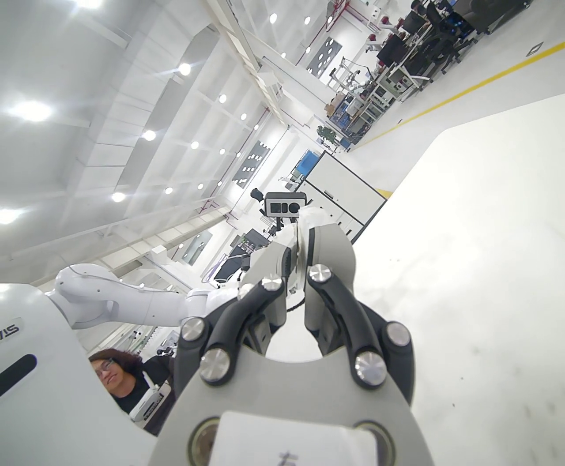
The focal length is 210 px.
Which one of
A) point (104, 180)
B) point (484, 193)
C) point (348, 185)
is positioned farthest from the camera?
point (104, 180)

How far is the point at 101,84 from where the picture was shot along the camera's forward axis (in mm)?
2379

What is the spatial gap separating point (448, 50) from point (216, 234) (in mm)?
6570

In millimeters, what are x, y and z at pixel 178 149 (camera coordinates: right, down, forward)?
(-2054, -1406, 4220)

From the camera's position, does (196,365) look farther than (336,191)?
No

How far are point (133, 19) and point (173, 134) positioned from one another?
1.867 meters

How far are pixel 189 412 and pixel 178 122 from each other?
461.7 centimetres

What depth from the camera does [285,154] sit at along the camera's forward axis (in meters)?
6.318

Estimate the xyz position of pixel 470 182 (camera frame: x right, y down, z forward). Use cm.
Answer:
(33.1, -6.4, 35.3)

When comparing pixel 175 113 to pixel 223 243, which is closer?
pixel 175 113

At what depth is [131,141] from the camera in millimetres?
3215

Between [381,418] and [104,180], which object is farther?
[104,180]

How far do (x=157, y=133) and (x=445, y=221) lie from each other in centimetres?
429.5

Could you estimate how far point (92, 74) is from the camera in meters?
2.221

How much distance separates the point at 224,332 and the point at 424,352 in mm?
284

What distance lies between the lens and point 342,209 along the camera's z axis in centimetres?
243.8

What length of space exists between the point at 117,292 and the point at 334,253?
61.3 centimetres

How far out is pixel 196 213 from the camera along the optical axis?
6281mm

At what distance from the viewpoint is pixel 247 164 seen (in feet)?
20.835

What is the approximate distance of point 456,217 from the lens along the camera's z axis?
33.3cm

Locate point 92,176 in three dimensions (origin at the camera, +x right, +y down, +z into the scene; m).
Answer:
(-2.778, -0.623, 2.964)

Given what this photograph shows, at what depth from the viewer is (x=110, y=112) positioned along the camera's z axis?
105.06 inches

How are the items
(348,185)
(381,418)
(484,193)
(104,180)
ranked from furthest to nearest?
(104,180)
(348,185)
(484,193)
(381,418)
